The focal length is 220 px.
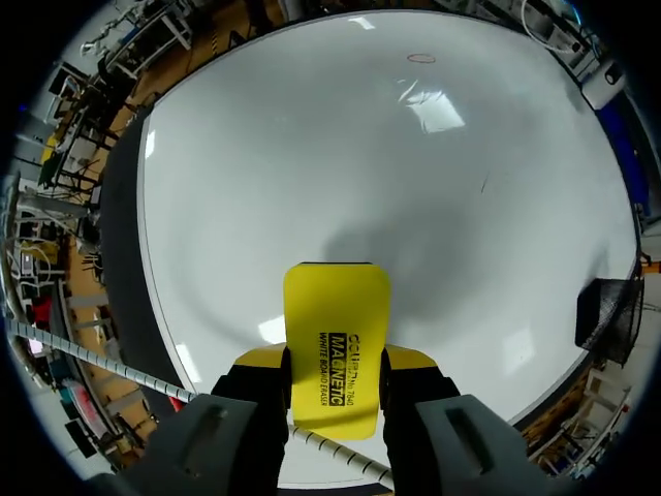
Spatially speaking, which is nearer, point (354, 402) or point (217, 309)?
point (354, 402)

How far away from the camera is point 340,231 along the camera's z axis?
0.514 ft

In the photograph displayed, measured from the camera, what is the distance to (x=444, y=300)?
147 mm

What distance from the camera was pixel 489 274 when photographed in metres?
0.14

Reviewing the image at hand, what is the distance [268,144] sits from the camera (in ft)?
0.55

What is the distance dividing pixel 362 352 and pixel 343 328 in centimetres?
1.5

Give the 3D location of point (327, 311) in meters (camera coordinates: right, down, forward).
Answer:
(-0.003, 0.025, 0.092)

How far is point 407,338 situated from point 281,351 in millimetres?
100

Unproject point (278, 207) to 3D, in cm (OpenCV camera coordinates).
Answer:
(-4.4, -3.5, 16.2)

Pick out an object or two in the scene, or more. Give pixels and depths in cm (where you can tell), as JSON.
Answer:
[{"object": "eraser", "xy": [338, 342], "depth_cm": 9.2}, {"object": "board", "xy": [311, 155], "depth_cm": 16.2}, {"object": "holder", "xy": [604, 315]}]

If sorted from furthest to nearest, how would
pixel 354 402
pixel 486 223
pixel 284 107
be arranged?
1. pixel 284 107
2. pixel 486 223
3. pixel 354 402

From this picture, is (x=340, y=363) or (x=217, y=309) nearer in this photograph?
(x=340, y=363)

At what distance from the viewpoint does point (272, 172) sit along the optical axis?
0.16m

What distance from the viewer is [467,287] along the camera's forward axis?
14.5 cm

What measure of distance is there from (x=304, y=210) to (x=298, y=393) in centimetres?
12.3

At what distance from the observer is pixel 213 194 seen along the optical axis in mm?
169

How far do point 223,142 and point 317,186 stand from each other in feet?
0.37

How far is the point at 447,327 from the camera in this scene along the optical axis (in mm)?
145
